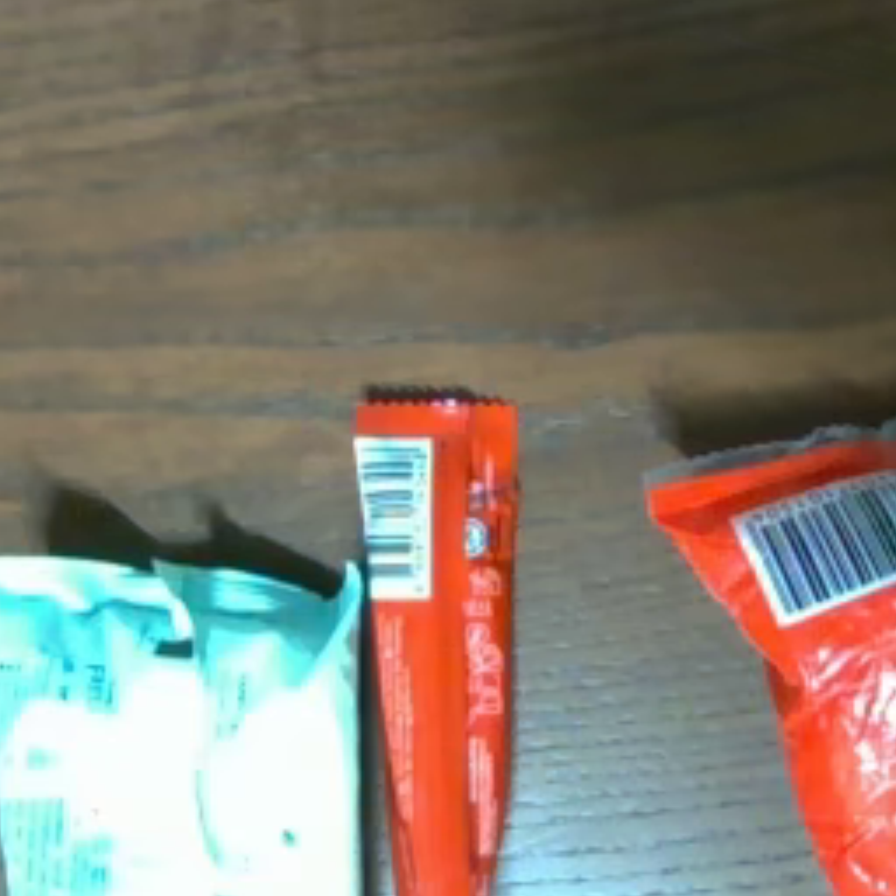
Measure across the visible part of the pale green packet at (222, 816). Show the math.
True span ≈ 7.0 cm
Edges: (2, 820), (359, 814)
Span in pixels = √((359 - 2)² + (820 - 814)²) = 357 px
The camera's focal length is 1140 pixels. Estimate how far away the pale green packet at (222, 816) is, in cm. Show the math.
Distance = focal length × true span / span in pixels = 1140 × 7.0 / 357 = 22.4 cm
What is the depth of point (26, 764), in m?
0.22
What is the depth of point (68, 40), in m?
0.25
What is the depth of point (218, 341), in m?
0.25
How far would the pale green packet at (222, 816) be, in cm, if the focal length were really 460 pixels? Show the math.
Distance = focal length × true span / span in pixels = 460 × 7.0 / 357 = 9.0 cm
